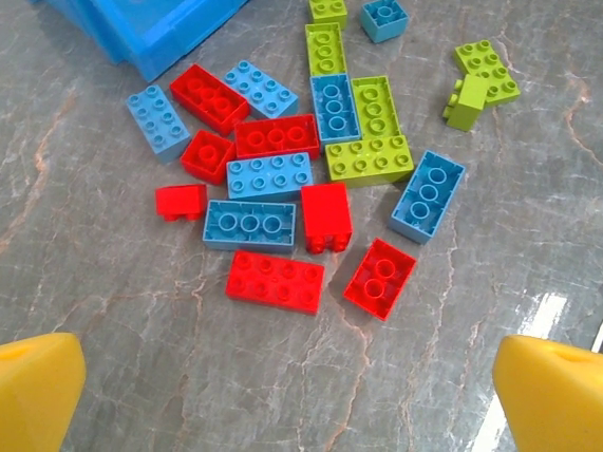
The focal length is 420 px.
If the image were rotated 180 degrees in its own plane, which side of the light blue brick located at (x=417, y=214) would the small red studded plastic brick located at (x=267, y=280) be on, right or left?
right
Nudge the light blue brick located at (x=417, y=214) a little rightward in the picture: are the small red studded plastic brick located at (x=267, y=280) and the light blue brick located at (x=417, y=214) then closer together or further apart?
further apart
